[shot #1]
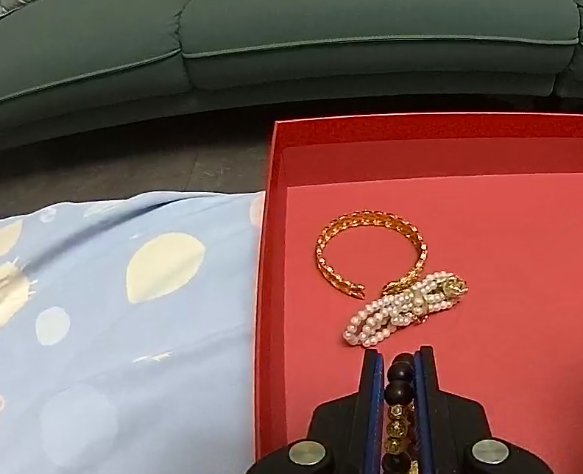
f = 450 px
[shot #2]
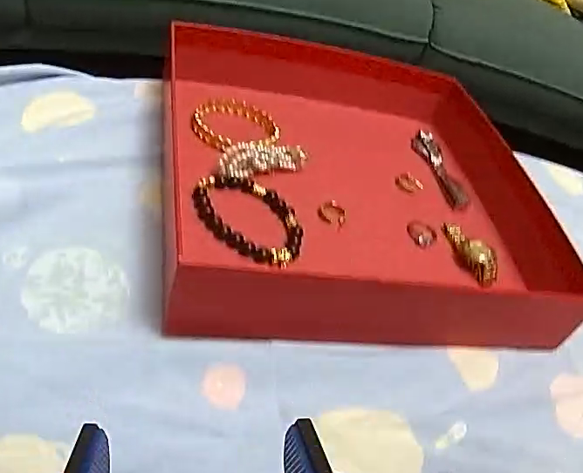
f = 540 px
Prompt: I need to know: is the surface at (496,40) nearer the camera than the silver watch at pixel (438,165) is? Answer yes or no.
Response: No

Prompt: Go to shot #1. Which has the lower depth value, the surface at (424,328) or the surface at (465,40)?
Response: surface at (424,328)

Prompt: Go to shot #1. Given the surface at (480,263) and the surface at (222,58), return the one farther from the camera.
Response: surface at (222,58)

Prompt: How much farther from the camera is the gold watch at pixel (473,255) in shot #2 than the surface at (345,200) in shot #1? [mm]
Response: 50

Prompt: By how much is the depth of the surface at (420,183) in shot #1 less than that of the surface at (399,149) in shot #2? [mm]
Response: 136

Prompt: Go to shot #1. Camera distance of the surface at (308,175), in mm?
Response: 282

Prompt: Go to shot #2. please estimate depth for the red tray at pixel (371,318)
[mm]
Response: 245

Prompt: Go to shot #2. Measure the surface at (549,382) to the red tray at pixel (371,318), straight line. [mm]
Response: 130

